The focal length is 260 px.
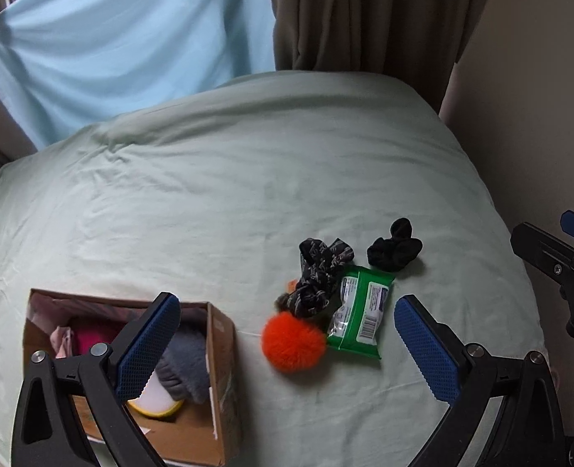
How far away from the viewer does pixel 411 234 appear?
13.95 inches

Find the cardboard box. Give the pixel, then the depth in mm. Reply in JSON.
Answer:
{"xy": [222, 384], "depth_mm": 208}

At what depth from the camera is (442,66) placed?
526 millimetres

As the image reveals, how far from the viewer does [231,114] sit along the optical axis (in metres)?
0.49

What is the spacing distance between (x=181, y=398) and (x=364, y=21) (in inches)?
33.78

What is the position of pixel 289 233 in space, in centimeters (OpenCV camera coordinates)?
(0.3, -0.1, 37.0)

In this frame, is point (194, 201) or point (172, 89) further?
point (172, 89)

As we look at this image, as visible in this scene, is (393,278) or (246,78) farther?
(246,78)

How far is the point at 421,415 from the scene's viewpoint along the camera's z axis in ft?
0.75

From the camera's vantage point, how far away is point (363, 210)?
0.38 m

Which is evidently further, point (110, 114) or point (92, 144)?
point (110, 114)

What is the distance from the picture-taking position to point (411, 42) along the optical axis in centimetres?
52.6

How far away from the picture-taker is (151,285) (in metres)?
0.34

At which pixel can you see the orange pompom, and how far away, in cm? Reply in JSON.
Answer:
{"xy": [293, 341], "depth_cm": 25.3}

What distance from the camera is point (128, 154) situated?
0.47 metres

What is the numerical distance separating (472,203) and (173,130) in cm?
61.7

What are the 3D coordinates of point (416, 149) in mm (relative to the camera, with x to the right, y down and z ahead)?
(254, -162, 436)

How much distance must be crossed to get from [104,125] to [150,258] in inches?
18.23

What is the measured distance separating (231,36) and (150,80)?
321 mm
